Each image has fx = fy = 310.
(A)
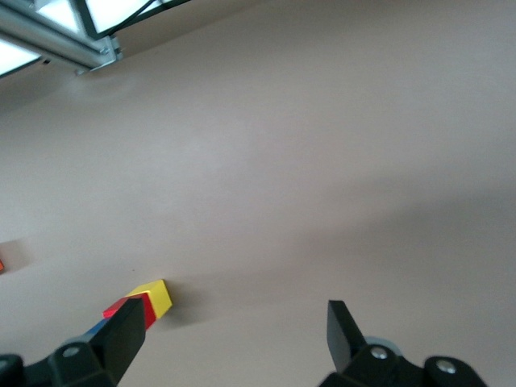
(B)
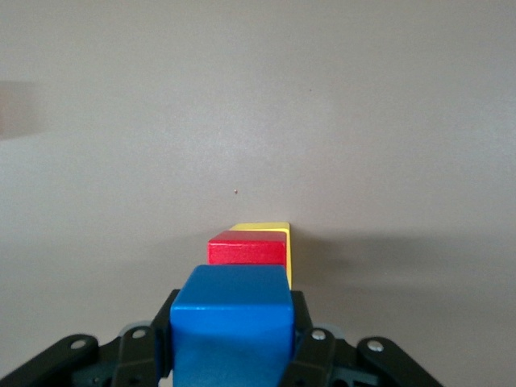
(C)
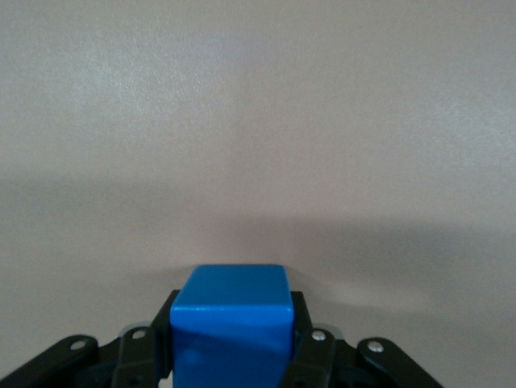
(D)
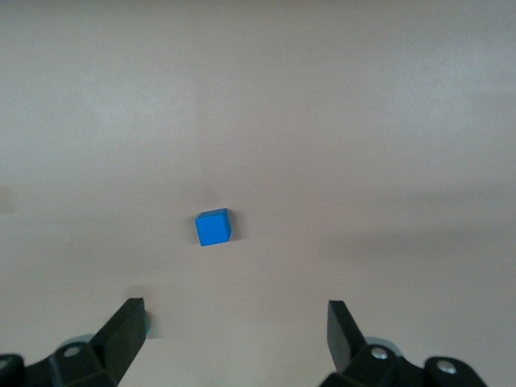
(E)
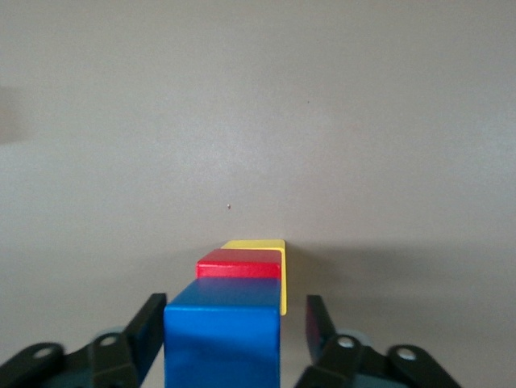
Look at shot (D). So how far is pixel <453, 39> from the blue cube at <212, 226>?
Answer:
The direct distance between pixel <453, 39> and the blue cube at <212, 226> works out to 49.5 cm.
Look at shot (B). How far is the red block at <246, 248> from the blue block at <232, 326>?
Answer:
distance from the red block at <246, 248> to the blue block at <232, 326> is roughly 5.9 cm
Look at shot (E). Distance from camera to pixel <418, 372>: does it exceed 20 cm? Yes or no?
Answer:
No.
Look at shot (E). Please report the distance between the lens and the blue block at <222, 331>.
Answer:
From where the picture was taken, the blue block at <222, 331> is about 12.7 cm away.
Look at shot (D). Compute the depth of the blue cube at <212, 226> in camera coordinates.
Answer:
The camera depth at the blue cube at <212, 226> is 52.6 cm.
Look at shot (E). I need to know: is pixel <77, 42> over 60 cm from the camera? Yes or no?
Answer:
No.
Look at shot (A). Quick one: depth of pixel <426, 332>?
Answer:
From where the picture was taken, pixel <426, 332> is about 47.8 cm away.
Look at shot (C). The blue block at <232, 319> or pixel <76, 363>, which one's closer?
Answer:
Checking pixel <76, 363> against the blue block at <232, 319>, the one with less depth is pixel <76, 363>.
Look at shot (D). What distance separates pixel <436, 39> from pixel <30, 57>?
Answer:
A straight line from pixel <436, 39> to pixel <30, 57> would be 68.6 cm long.
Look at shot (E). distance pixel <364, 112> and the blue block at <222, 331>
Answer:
The Euclidean distance from pixel <364, 112> to the blue block at <222, 331> measures 22.0 cm.
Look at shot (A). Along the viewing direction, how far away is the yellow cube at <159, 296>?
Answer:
The distance between the lens and the yellow cube at <159, 296> is 50.8 cm.
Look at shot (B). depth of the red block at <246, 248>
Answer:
The depth of the red block at <246, 248> is 17.8 cm.
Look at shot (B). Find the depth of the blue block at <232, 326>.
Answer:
The camera is separated from the blue block at <232, 326> by 12.4 cm.
